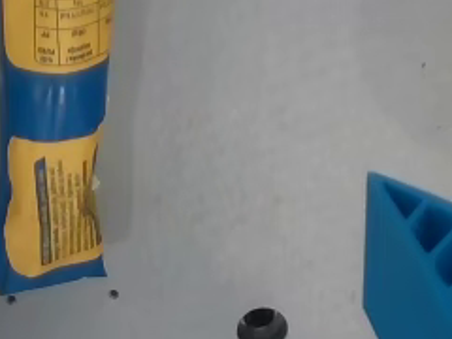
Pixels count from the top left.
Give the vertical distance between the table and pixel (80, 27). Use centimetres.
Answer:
roughly 3.3 cm
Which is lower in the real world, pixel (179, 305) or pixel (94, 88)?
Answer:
pixel (179, 305)
